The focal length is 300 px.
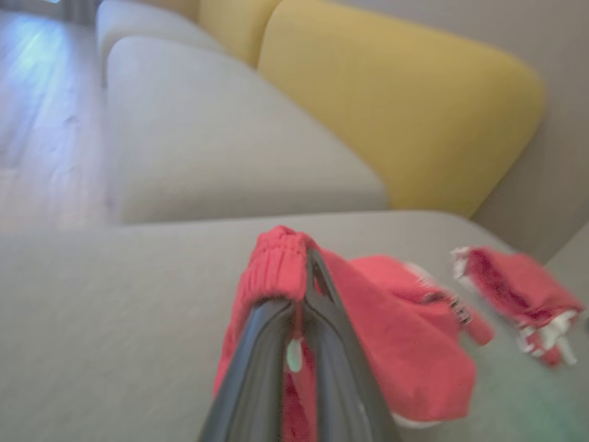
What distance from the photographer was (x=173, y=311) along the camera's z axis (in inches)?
9.32

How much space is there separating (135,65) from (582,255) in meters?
1.34

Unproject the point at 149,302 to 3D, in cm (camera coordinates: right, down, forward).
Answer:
(-11.7, 6.6, 23.8)

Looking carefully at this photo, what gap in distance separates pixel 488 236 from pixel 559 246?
373 millimetres

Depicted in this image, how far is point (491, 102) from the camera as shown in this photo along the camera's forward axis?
62.5 cm

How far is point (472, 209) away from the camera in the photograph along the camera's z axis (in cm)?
85.5

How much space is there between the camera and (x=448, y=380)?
0.542 ft

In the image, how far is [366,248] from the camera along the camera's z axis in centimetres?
39.8

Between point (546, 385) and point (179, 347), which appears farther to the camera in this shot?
point (546, 385)

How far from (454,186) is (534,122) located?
0.25 m

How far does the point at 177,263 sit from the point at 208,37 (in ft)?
5.77

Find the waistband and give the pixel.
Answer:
[277,266]

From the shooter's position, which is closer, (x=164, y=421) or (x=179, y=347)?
(x=164, y=421)

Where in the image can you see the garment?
[394,331]

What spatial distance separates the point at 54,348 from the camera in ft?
0.62

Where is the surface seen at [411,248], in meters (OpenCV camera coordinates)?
(0.171, 0.040, 0.435)

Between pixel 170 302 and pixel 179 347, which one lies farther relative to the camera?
pixel 170 302

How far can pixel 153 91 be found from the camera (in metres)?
0.71

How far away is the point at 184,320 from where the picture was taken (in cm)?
23.2
